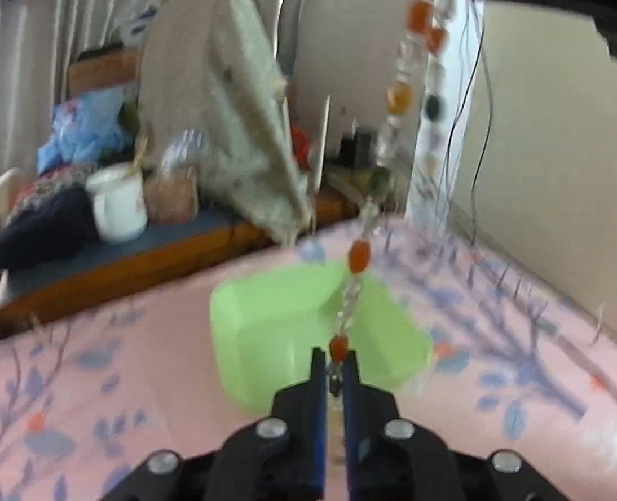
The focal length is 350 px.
How far is it from the spot at pixel (186, 115) over to the spot at pixel (171, 373), in inches? Format: JSON
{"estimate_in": 16}
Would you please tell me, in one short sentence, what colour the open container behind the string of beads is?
The container is light green.
The green tray located at (280, 318) and the white mug located at (118, 205): distance, in inches? Format: JSON
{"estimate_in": 11}
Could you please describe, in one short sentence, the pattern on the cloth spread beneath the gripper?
The cloth has a pattern of branches and leaves.
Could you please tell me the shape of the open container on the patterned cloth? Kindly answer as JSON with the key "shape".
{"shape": "rectangular with rounded corners"}
Which is farther out, the spot at pixel (561, 346) or the white mug located at (118, 205)? Format: JSON
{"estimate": "white mug located at (118, 205)"}
Depth to the green tray located at (280, 318), please. (Unit: inches) Format: JSON
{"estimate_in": 15}
